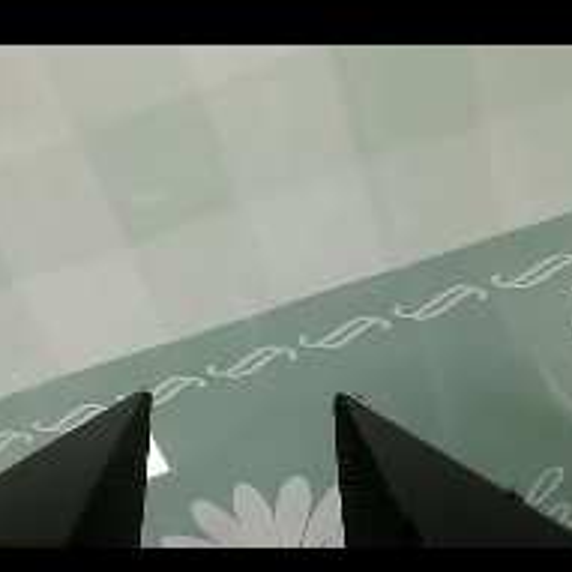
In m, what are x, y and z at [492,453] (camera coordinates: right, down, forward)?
(0.082, 0.067, 0.287)

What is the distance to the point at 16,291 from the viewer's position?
23.9 centimetres

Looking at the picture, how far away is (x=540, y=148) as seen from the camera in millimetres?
233

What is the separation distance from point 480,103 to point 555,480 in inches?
6.35

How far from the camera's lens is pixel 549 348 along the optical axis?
0.267 m

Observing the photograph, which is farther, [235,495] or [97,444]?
[235,495]

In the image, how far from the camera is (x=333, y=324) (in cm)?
25.5

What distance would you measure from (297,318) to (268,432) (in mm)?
50

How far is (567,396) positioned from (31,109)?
216 millimetres

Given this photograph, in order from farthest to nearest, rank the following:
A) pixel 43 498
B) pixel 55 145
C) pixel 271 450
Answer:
pixel 271 450
pixel 55 145
pixel 43 498

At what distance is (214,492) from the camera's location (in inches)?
11.17

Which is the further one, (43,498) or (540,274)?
(540,274)

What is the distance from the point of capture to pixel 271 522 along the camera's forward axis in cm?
29.3

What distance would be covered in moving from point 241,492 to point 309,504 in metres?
0.029

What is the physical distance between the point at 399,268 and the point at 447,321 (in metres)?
0.029

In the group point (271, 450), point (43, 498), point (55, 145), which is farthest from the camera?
point (271, 450)

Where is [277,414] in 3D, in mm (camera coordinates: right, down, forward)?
(-3, 48, 269)

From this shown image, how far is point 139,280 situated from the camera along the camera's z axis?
241mm

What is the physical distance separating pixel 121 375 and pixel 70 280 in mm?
41

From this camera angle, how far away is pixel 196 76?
21.4 cm

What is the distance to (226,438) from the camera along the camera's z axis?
0.893ft

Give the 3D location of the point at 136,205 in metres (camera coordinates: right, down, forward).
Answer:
(-0.048, -0.026, 0.229)

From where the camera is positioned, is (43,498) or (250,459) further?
(250,459)
